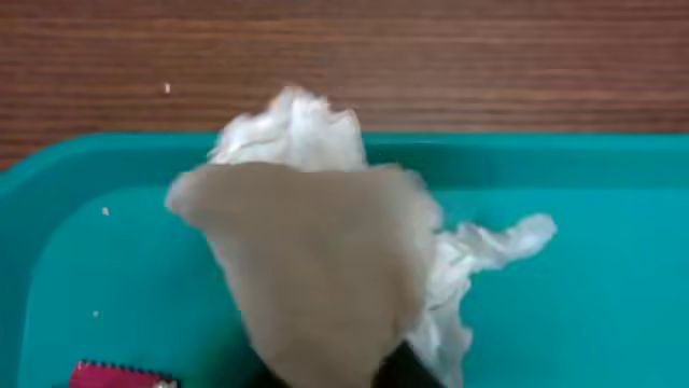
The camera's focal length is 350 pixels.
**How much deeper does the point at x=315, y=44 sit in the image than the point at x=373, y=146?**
2 cm

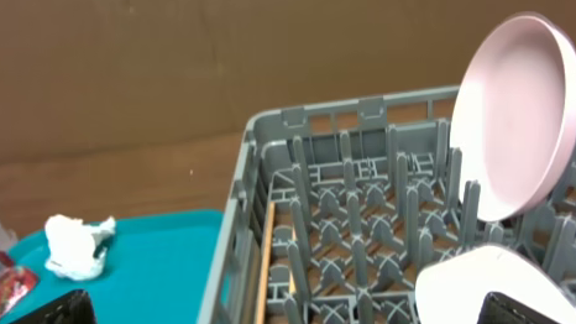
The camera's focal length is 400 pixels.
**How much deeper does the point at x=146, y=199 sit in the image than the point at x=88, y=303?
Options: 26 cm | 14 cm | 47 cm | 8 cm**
47 cm

